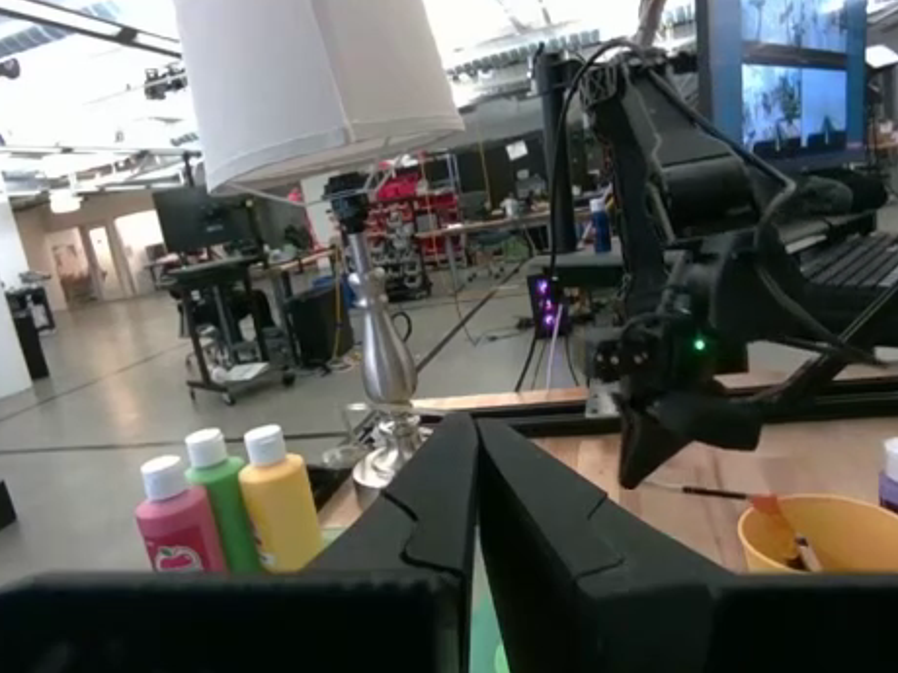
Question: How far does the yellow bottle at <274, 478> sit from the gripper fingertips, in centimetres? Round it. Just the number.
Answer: 37

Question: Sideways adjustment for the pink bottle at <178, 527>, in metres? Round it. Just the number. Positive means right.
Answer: -0.17

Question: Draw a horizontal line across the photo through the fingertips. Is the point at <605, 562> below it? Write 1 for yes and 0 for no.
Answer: 1

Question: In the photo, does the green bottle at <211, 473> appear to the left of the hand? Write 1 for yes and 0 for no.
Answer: 1

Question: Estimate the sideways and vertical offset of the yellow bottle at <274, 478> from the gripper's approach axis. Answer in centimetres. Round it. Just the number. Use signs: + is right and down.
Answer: [-11, 20]

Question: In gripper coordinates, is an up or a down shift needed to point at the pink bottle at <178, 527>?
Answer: down

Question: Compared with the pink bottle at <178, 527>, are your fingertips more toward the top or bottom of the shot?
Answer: top

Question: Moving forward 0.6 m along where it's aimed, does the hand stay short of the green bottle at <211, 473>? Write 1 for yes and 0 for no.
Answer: 0

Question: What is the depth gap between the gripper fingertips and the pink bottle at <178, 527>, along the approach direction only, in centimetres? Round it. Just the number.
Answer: 26

